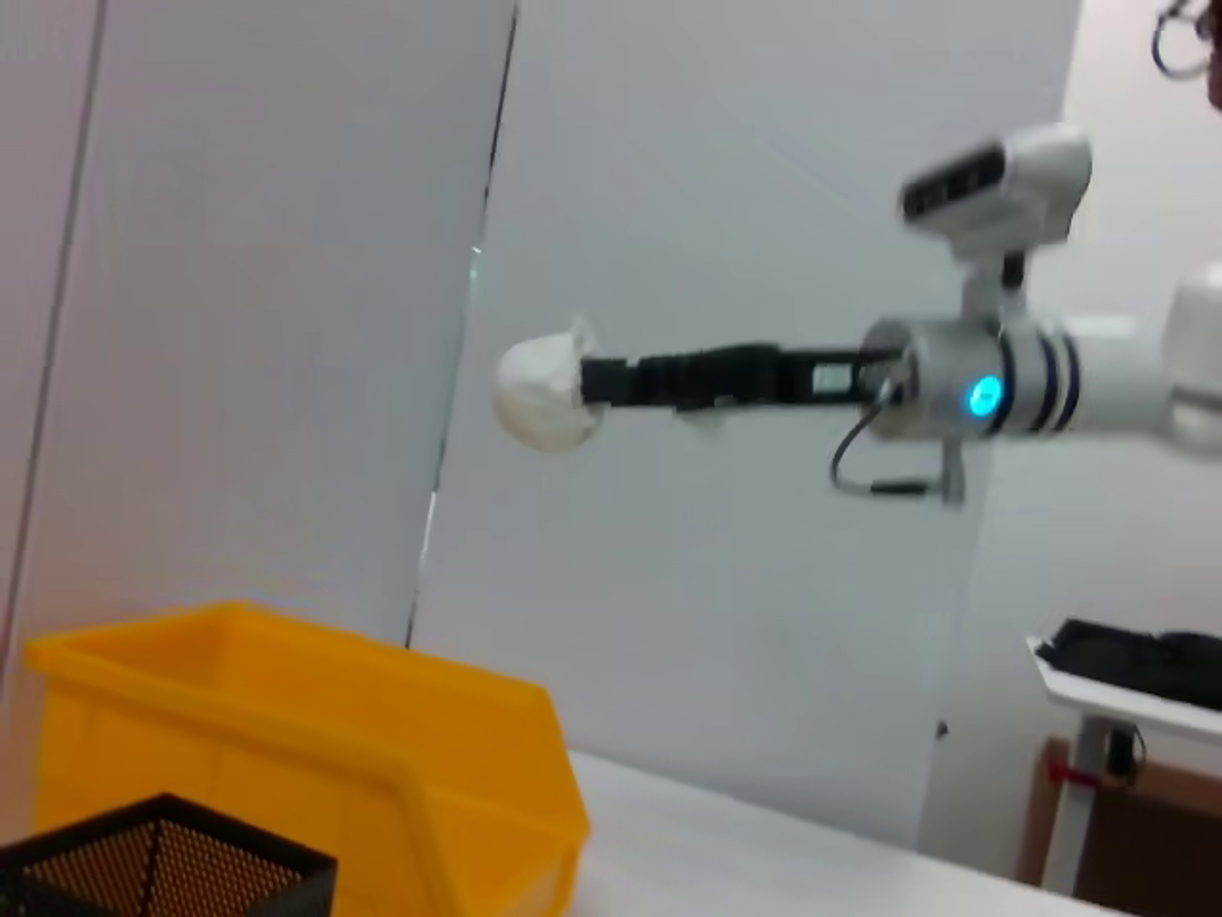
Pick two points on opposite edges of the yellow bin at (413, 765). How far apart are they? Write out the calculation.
Actual span ≈ 24.1 cm
Edges: (48, 692), (583, 842)
Apparent span = √((583 - 48)² + (842 - 692)²) = 556 px
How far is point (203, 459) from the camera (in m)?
0.638
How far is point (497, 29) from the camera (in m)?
0.884
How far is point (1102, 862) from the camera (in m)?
2.242
